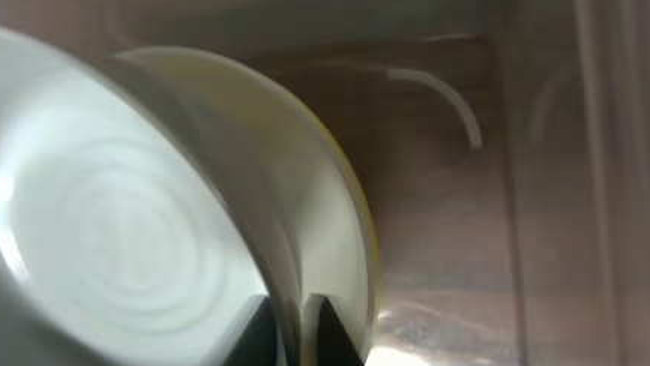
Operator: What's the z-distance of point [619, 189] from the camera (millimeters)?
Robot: Around 151 millimeters
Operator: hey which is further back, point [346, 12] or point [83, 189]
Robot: Point [346, 12]
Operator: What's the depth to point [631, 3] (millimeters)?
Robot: Around 147 millimeters
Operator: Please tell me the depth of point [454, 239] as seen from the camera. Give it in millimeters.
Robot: Around 164 millimeters
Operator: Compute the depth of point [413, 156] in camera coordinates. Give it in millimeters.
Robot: Around 167 millimeters
